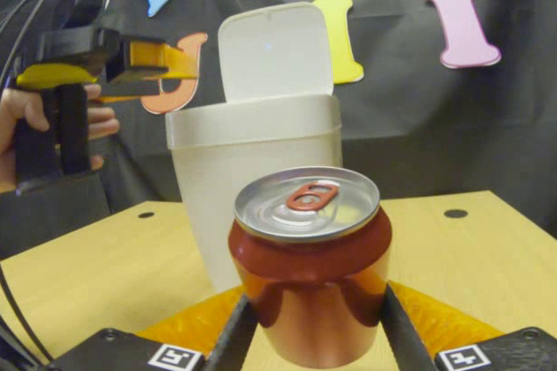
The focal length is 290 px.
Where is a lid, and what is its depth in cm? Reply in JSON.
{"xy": [308, 203], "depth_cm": 10.3}
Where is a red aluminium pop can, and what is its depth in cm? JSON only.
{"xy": [308, 242], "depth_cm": 8.6}
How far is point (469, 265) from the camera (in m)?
0.375
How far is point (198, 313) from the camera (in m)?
0.100
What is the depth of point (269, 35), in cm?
42.8
